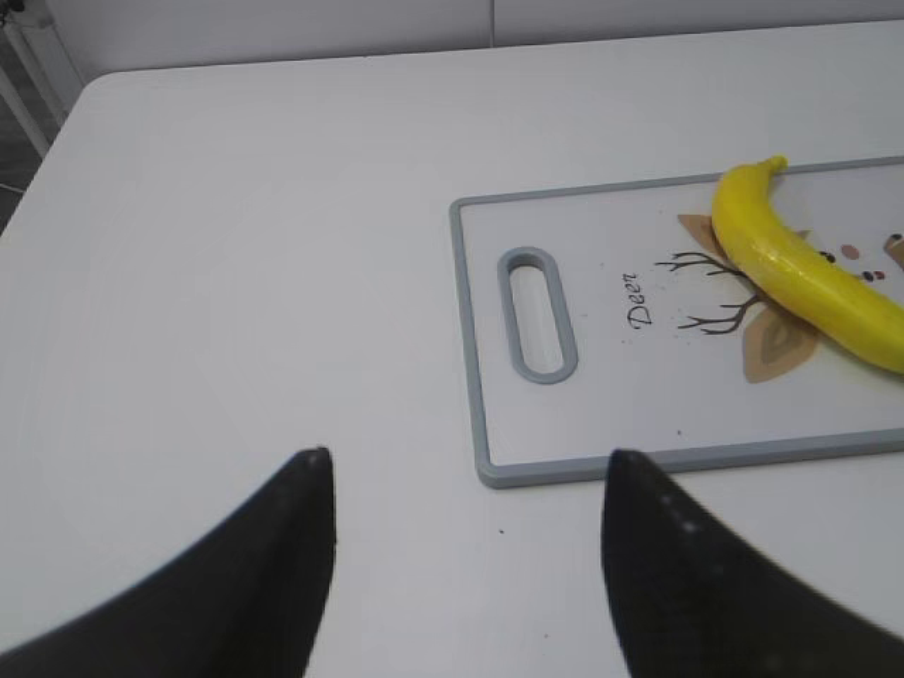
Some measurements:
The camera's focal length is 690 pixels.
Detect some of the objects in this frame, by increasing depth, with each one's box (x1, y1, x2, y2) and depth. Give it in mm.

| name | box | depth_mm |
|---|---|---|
| yellow banana | [712, 155, 904, 374] | 386 |
| white cutting board | [452, 161, 904, 486] | 408 |

